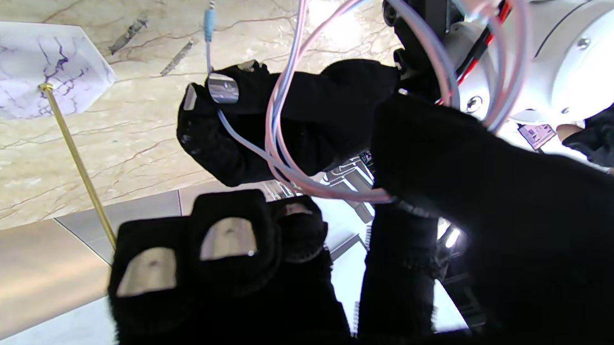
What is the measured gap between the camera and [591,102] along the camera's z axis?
20.5 cm

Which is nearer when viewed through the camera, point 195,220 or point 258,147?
point 195,220

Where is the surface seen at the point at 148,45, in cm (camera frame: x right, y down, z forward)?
(-13.8, -11.1, 26.4)

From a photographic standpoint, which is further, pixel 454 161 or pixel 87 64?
pixel 87 64

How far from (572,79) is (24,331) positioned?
62.6 cm

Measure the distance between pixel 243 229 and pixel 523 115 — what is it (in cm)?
23.5

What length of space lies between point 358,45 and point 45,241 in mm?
554

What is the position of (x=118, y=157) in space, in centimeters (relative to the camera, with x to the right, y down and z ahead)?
(-24.3, -2.0, 38.6)

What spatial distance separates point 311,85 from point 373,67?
5.3 centimetres

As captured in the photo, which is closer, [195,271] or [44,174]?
[195,271]

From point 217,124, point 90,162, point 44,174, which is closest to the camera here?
point 217,124

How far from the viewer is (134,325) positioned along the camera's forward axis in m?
0.065

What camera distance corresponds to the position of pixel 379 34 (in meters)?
0.472

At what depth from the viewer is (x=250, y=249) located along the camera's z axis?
0.072 meters

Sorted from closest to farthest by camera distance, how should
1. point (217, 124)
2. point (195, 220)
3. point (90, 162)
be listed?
point (195, 220) → point (217, 124) → point (90, 162)

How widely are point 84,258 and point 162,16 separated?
16.11 inches

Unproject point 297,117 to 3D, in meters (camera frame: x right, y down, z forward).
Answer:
(-0.005, -0.032, 0.176)

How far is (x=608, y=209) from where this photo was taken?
2.01 inches

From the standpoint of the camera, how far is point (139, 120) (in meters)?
0.346

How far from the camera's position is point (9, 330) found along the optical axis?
36.8 centimetres

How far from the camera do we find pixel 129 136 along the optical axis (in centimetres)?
36.2

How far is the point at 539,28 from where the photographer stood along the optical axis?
0.647ft

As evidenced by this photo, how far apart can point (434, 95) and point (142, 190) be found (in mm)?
481
